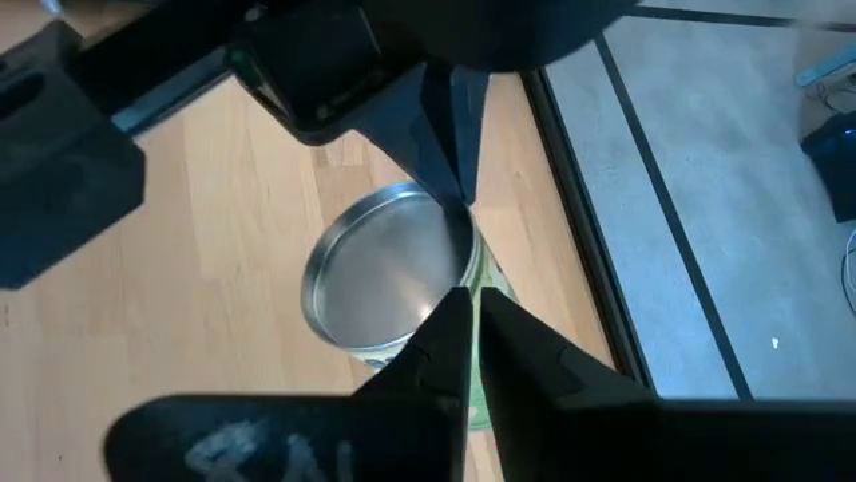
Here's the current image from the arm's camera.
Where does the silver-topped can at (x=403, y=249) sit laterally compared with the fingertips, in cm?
1.9 centimeters left

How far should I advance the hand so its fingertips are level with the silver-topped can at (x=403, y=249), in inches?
2.2 inches

